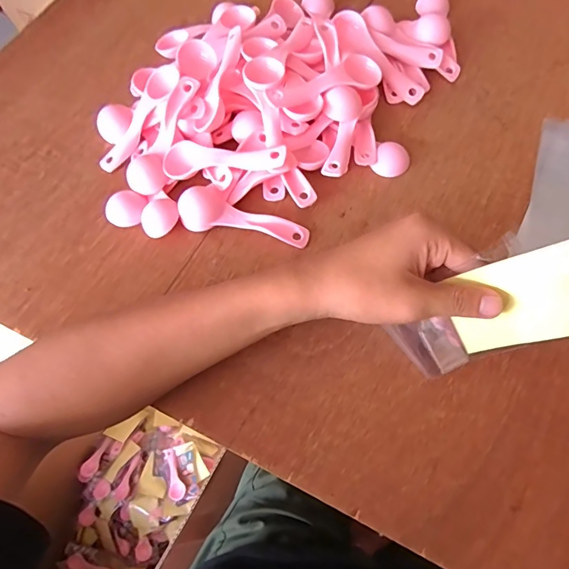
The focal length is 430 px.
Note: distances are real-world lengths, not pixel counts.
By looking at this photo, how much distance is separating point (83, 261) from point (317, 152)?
0.771 feet

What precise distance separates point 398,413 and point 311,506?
297 millimetres

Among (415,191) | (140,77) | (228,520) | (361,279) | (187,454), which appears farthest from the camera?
(187,454)

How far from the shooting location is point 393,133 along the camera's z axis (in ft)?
1.415

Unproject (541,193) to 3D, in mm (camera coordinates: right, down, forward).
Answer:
(236, -83, 372)

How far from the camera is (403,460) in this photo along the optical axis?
29.6 cm

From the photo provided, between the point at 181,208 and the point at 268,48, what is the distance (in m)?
0.182

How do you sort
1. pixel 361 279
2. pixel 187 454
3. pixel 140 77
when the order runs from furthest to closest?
pixel 187 454 > pixel 140 77 > pixel 361 279

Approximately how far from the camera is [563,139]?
15.36 inches

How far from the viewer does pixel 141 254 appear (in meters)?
0.408

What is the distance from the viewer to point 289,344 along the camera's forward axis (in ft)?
1.150

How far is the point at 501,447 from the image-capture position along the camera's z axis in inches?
11.34

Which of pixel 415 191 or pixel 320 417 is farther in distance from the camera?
pixel 415 191

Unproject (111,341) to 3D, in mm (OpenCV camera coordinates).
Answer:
(-109, 39, 294)

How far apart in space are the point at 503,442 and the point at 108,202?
393 mm

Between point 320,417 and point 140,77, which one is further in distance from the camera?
point 140,77

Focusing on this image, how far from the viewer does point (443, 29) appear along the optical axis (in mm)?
464

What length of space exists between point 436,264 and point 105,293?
0.280 metres

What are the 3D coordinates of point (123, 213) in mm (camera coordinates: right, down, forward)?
(-140, -60, 418)

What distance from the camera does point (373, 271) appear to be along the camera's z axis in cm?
26.4

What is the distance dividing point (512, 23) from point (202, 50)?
0.346m

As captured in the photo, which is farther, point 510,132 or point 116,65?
point 116,65

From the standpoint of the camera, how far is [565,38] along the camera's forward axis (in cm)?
46.6
